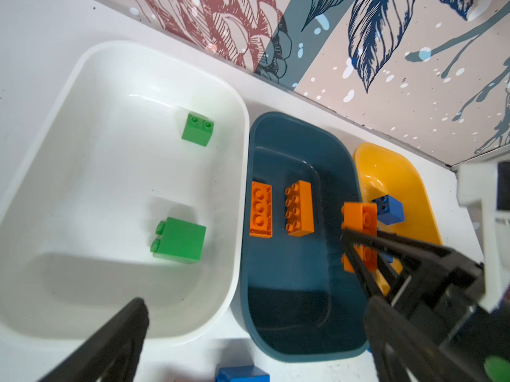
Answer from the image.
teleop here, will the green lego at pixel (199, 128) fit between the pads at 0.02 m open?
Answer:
No.
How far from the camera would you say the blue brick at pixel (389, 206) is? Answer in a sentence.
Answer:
The blue brick at pixel (389, 206) sits about 0.373 m away.
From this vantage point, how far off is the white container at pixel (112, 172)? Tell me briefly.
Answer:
Somewhere near 0.233 m.
